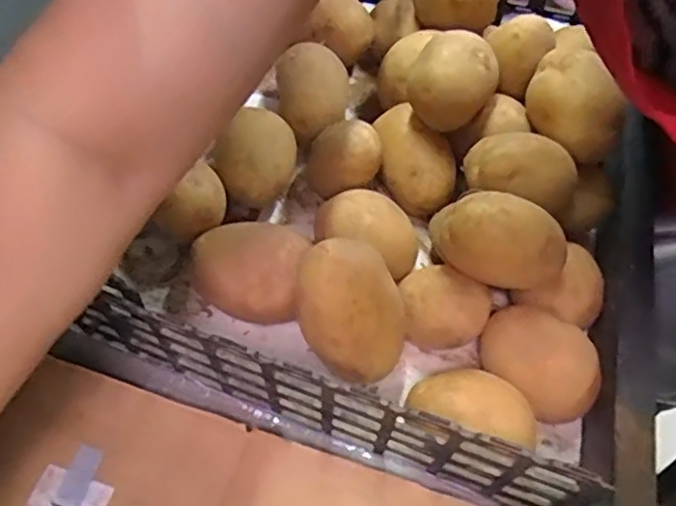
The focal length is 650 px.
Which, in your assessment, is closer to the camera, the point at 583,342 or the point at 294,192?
the point at 583,342

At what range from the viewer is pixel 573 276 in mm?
472

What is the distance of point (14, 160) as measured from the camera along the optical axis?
0.837 feet

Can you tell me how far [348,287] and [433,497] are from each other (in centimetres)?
13.9

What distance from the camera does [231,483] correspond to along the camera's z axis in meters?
0.408

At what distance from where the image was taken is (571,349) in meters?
0.432

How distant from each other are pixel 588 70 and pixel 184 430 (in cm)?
39.4

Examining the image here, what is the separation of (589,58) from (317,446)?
355 millimetres

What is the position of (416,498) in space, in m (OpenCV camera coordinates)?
(0.048, 0.151, 0.400)

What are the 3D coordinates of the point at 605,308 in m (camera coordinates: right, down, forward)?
(0.195, 0.040, 0.474)

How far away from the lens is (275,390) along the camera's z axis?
1.302 feet

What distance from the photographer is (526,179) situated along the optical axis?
46.9 cm

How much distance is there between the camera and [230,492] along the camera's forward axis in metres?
0.405

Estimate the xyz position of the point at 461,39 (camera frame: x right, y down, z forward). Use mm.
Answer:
(98, -170, 519)

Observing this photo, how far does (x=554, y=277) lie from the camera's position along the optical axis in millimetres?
456

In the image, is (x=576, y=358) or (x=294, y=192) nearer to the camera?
(x=576, y=358)

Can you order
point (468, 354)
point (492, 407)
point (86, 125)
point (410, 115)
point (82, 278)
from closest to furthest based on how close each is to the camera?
point (86, 125), point (82, 278), point (492, 407), point (468, 354), point (410, 115)

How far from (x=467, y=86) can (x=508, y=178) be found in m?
0.089

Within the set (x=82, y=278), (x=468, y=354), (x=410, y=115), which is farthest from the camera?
(x=410, y=115)

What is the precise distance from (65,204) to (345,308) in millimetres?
197

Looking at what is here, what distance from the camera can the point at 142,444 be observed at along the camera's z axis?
415 millimetres

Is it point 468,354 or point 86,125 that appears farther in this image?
point 468,354

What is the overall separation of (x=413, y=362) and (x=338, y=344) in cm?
8.3
